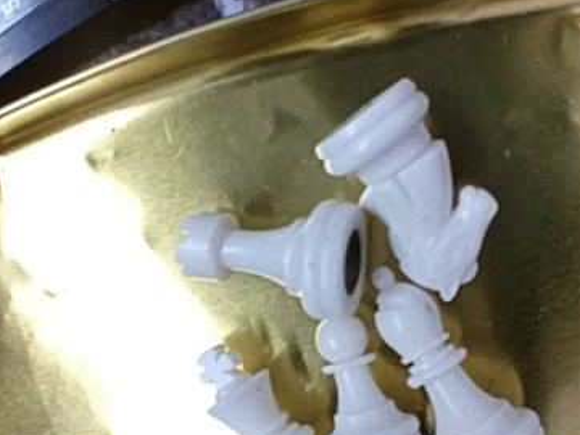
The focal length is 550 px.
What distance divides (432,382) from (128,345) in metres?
0.056

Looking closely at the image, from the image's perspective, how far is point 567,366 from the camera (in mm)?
83

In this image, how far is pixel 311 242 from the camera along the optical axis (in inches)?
3.02

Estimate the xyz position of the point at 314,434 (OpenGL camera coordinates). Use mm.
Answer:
(4, -38, -91)

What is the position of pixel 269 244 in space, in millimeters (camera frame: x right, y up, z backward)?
(-3, -4, -81)

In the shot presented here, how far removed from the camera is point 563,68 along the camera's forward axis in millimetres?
78

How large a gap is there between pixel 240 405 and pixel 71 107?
0.057m

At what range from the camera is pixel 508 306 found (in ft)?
0.276

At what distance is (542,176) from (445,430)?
43 millimetres

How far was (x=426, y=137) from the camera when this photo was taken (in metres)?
0.075

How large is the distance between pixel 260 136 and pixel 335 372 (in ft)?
0.129

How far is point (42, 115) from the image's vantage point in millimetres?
89

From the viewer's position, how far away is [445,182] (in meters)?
0.076

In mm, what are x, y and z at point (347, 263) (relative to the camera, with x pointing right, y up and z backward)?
(8, -7, -79)

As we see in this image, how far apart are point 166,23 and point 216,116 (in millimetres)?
21

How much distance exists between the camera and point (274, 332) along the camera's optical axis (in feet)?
0.302

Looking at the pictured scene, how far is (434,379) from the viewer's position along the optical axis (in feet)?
0.256

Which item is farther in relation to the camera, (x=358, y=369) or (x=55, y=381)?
(x=55, y=381)

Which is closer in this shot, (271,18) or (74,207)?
(271,18)
